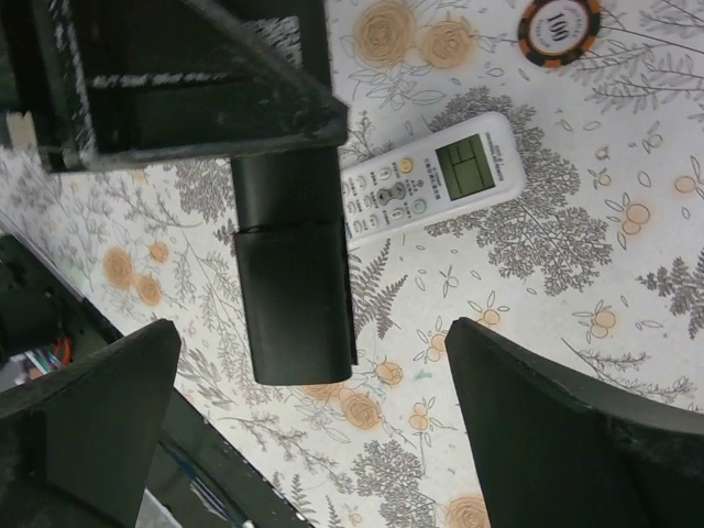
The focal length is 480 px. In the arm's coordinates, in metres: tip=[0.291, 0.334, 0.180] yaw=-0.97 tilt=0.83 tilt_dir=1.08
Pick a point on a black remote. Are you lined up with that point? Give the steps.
Black remote: pixel (295, 286)
Where the gripper would land if it went straight down: (358, 302)
Gap right in the image: about -0.018 m
Gap up in the image: about 0.007 m
Image right, in the arm's axes = (cos(yaw), sin(yaw)) = (cos(-0.97), sin(-0.97)) = (0.565, -0.825)
Image up, in the arm's axes = (-sin(yaw), cos(yaw)) = (0.825, 0.565)
Move = gap right * image right + gap up * image up = -0.018 * (0.565, -0.825) + 0.007 * (0.825, 0.565) = (-0.004, 0.019) m
Target = tip + move = (0.291, 0.334) + (-0.004, 0.019) = (0.287, 0.353) m
Distance to move = sqrt((-0.004)^2 + 0.019^2) = 0.019 m
Lined up (within 0.02 m)? 0.019 < 0.02, so yes
